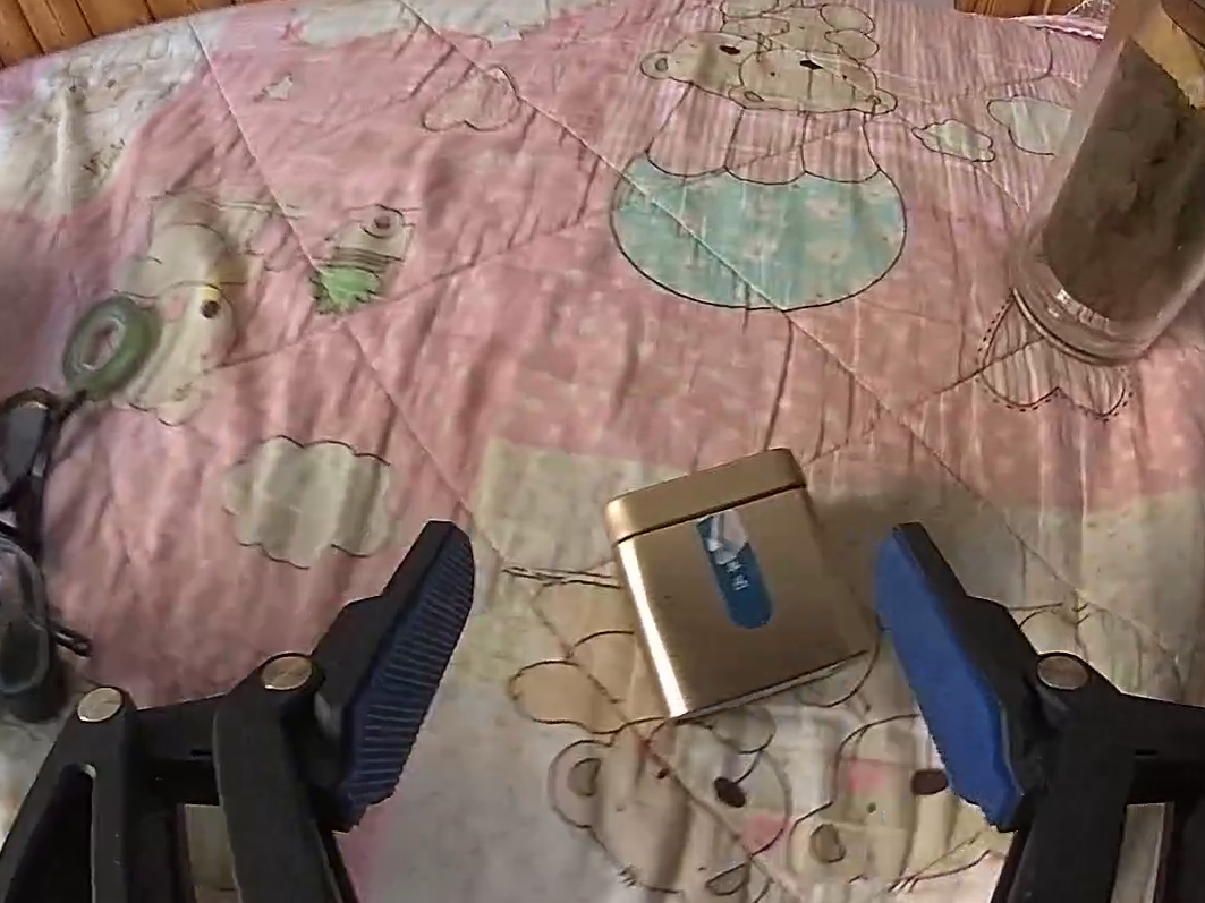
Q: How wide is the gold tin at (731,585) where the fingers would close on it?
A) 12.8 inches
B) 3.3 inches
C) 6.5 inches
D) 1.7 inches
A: D
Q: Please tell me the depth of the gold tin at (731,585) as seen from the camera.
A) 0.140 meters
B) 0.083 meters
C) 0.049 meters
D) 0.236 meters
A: A
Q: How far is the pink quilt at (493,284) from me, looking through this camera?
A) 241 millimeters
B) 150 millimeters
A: A
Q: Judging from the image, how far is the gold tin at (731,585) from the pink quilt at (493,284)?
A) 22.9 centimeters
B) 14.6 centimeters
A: B
